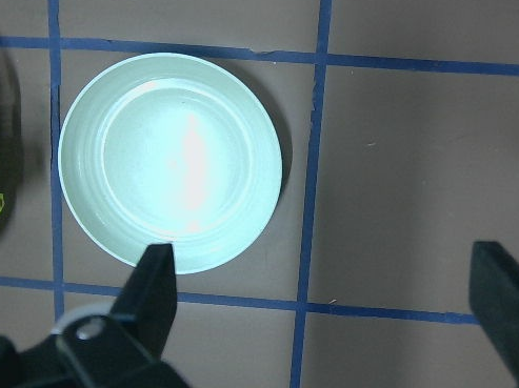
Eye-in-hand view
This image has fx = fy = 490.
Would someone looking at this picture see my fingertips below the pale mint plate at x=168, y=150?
Yes.

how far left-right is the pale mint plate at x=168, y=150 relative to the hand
4.9 inches left or so.

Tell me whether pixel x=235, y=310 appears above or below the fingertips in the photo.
In the photo, pixel x=235, y=310 is below the fingertips.

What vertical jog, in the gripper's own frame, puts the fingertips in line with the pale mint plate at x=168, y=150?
Move the gripper 1.4 inches down.

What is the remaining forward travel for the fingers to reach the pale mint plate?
11.1 inches or so.

